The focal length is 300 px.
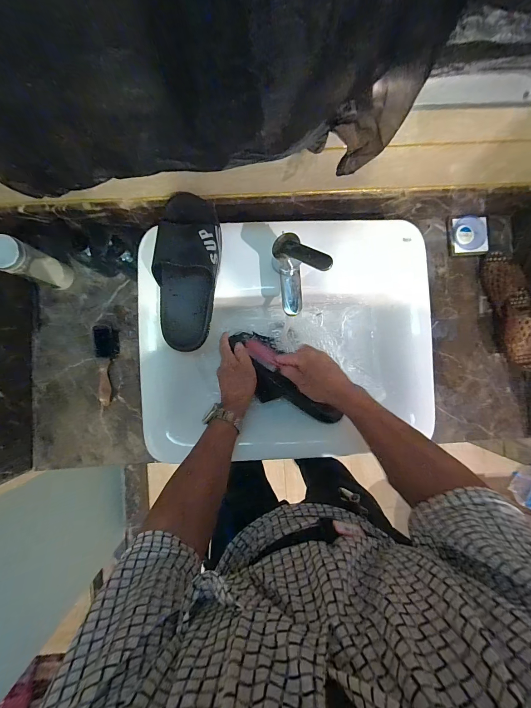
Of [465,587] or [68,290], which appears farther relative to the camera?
[68,290]

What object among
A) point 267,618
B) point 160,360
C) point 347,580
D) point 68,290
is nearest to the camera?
point 267,618

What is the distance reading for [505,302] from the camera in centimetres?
64.3

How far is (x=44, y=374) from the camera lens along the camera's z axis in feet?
2.076

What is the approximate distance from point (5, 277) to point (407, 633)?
769 millimetres

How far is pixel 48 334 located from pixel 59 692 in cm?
60.0

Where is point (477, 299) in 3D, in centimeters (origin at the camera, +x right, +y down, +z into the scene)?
(49.0, -12.7, 69.5)

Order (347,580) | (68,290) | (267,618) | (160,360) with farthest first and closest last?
(68,290) > (160,360) > (347,580) > (267,618)

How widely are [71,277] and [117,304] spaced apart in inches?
4.10

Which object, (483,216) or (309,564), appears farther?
(483,216)

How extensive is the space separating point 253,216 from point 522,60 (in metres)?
0.407

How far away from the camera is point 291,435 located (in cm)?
58.1

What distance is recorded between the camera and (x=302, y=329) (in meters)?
0.630

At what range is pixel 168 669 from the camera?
0.217m

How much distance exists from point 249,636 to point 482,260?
2.648ft

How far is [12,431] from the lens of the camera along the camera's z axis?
1.889ft

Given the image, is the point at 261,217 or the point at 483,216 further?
the point at 483,216

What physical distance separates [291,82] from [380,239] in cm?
38.3

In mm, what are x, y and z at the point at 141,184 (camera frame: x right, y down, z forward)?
(-215, -294, 520)

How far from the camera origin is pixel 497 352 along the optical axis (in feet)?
2.260

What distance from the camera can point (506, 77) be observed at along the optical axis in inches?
12.75

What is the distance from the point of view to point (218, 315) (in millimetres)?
639

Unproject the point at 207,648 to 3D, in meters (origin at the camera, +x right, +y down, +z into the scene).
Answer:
(-0.043, 0.221, 0.225)
